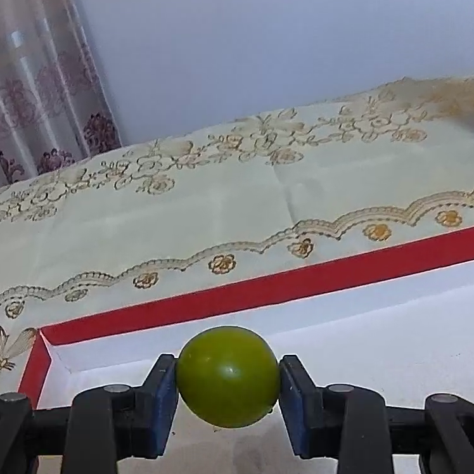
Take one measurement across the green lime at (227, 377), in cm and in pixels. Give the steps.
Actual span ≈ 3.1 cm
Endpoints: (227, 326), (227, 427)
Apparent span = 427 − 326 = 101 px
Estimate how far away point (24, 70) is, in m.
1.027
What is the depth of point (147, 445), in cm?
9.7
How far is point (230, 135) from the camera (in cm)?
49.4
